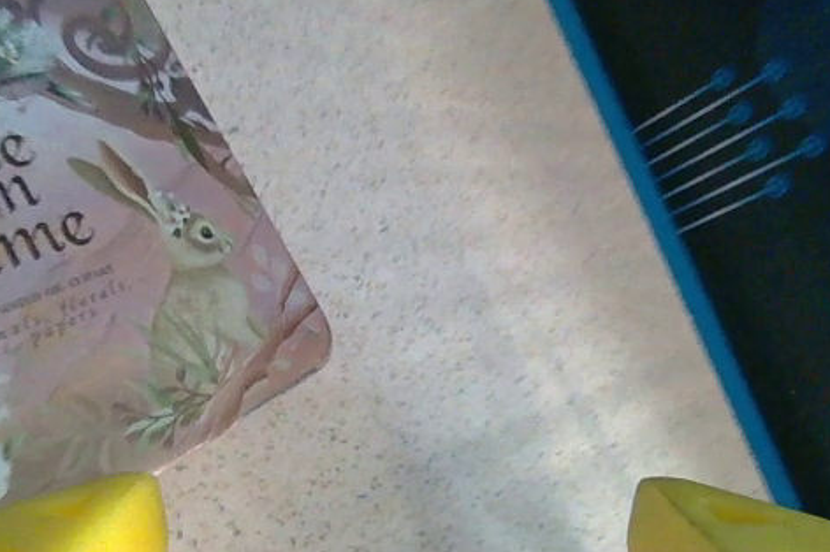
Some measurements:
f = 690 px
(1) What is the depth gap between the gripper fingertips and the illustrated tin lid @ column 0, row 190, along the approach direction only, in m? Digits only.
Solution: 0.109
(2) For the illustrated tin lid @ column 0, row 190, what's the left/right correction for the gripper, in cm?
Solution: 11.1 left
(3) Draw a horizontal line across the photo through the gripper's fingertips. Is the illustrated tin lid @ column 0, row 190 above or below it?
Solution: above
